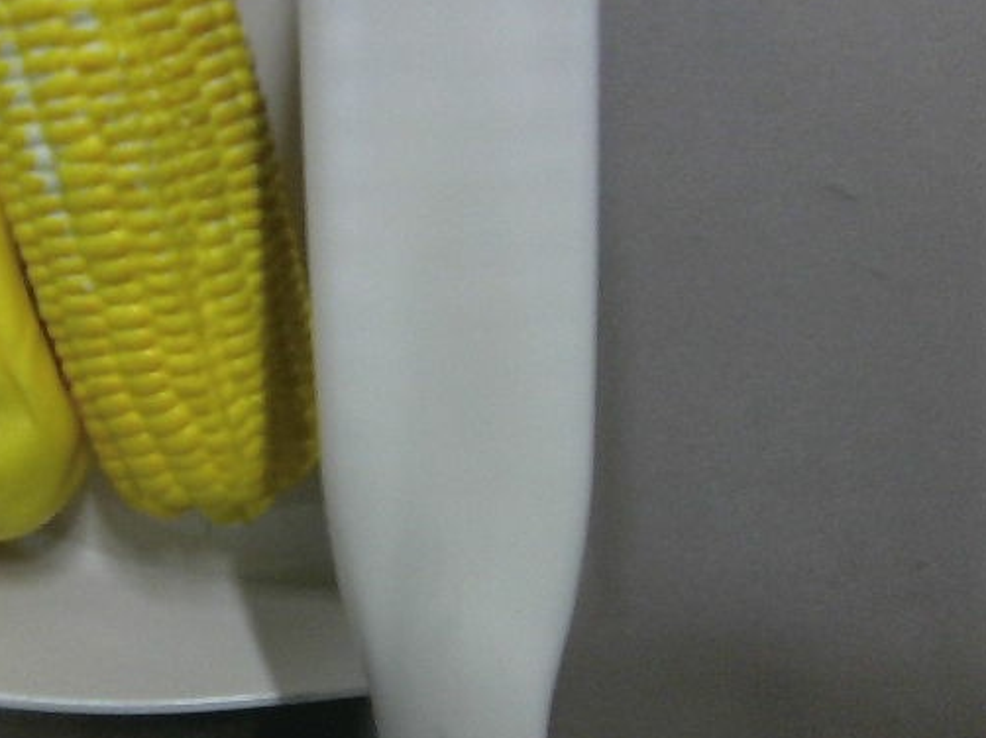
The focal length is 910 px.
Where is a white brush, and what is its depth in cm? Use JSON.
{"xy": [444, 32], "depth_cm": 10.4}
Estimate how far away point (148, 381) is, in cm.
16.7
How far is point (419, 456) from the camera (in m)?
0.11
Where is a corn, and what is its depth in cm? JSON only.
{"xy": [97, 32], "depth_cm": 14.4}
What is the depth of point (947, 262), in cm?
21.2
